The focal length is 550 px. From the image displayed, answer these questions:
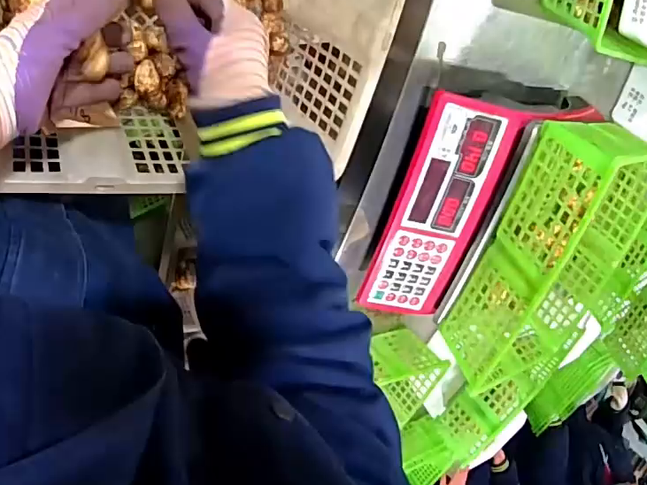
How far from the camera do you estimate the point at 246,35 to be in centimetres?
37.9

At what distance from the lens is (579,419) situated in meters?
1.716

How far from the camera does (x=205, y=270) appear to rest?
15.42 inches

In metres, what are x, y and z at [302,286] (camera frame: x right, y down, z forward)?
(-0.014, 0.031, 0.379)

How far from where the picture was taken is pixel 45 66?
0.299 metres

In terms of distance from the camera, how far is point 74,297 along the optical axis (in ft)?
1.123

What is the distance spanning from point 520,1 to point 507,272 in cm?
30.9

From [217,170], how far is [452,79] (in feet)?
1.119

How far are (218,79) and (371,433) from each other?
26.8cm

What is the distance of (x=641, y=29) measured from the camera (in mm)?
535

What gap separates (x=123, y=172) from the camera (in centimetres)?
42.9

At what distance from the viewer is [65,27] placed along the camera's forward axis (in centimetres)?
29.8

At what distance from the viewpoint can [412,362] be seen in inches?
32.82

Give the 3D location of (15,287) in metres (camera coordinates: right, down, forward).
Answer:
(-0.197, 0.034, 0.313)

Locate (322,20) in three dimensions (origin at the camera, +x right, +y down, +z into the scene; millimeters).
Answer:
(6, -221, 517)

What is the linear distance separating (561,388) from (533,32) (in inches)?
51.37
